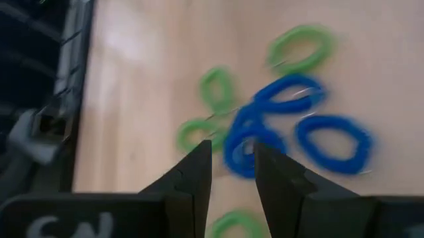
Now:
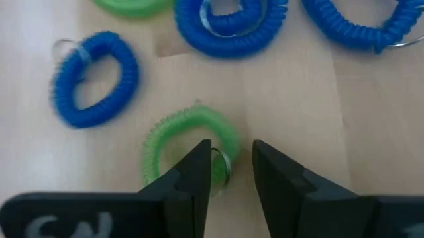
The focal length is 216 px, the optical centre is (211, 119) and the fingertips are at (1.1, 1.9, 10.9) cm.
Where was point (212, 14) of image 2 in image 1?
[244, 152]
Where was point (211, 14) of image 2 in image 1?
[243, 153]
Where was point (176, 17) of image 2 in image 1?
[224, 155]
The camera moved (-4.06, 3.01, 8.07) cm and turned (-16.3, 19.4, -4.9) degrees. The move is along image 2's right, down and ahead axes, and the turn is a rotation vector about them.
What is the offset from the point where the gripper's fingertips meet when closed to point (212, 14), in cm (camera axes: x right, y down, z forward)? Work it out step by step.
In image 1: (244, 152)
Lens distortion: small
Corrected for the turn = (244, 152) rotated by (16.3, -19.4, 4.9) degrees = (169, 89)
Disparity in y = 89 − 14 = 75 px
Pixels from centre = 89 − 119 = -30 px
Depth = (focal length × move down − pixels from centre × move ahead) ÷ disparity = (216 × 3.01 − (-30) × 8.07) ÷ 75 = (650.16 − (-242.1)) ÷ 75 = 892.26 ÷ 75 = 11.9 cm
Right of the camera = (x − centre x) × depth ÷ focal length = (212 − 211) × 11.9 ÷ 216 = 0.1 cm
Down from the camera = (y − centre y) × depth ÷ focal length = (14 − 119) × 11.9 ÷ 216 = -5.8 cm
From the fingertips = (right, down, depth) − fingertips = (0.1, -5.8, 11.9) − (1.1, 1.9, 10.9) = (-1.0, -7.7, 1.0) cm
Is that point where the fingertips would close? no
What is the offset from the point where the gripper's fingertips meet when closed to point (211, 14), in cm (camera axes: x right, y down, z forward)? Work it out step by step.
In image 1: (243, 153)
Lens distortion: small
Corrected for the turn = (243, 153) rotated by (16.3, -19.4, 4.9) degrees = (168, 90)
Disparity in y = 90 − 14 = 76 px
Pixels from centre = 90 − 119 = -29 px
Depth = (focal length × move down − pixels from centre × move ahead) ÷ disparity = (216 × 3.01 − (-29) × 8.07) ÷ 76 = (650.16 − (-234.03)) ÷ 76 = 884.19 ÷ 76 = 11.6 cm
Right of the camera = (x − centre x) × depth ÷ focal length = (211 − 211) × 11.6 ÷ 216 = 0.0 cm
Down from the camera = (y − centre y) × depth ÷ focal length = (14 − 119) × 11.6 ÷ 216 = -5.6 cm
From the fingertips = (right, down, depth) − fingertips = (0.0, -5.6, 11.6) − (1.1, 1.9, 10.9) = (-1.1, -7.5, 0.7) cm
Is that point where the fingertips would close? no
